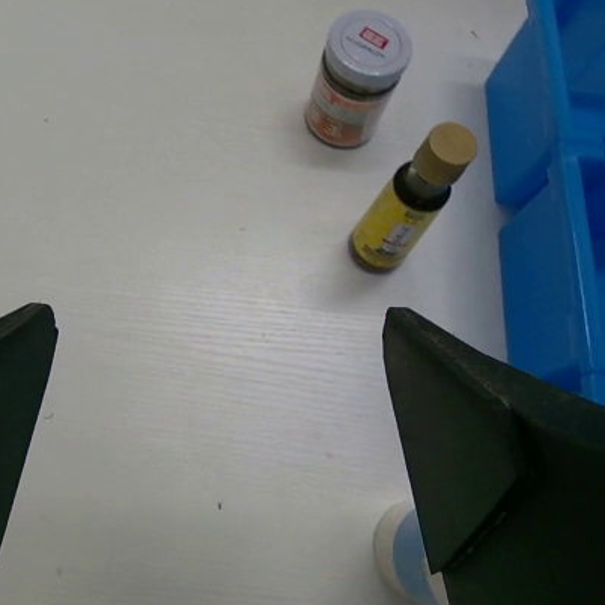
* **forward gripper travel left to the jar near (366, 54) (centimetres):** 28.9
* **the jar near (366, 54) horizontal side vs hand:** right
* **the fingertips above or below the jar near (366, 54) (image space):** below
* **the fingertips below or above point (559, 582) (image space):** above
